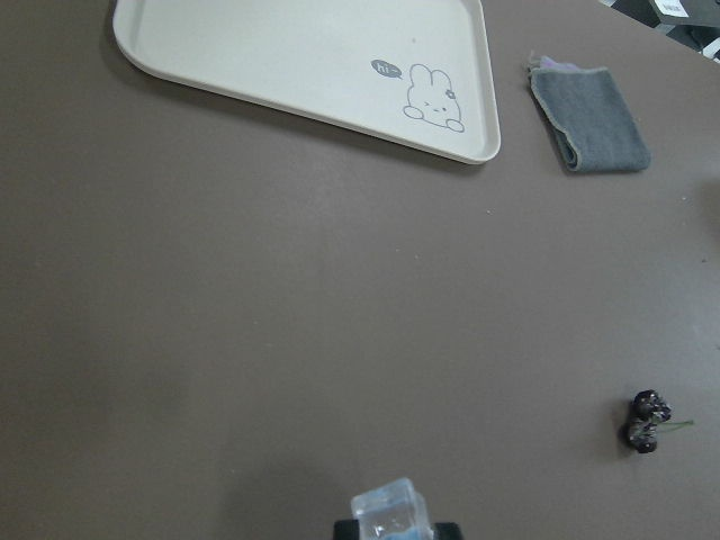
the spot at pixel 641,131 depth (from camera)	583 millimeters
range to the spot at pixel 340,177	378 millimeters
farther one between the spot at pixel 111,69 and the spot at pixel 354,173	The spot at pixel 354,173
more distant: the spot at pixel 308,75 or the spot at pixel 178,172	The spot at pixel 308,75
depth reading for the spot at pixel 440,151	418 millimeters
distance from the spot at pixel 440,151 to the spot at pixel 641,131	306 millimeters
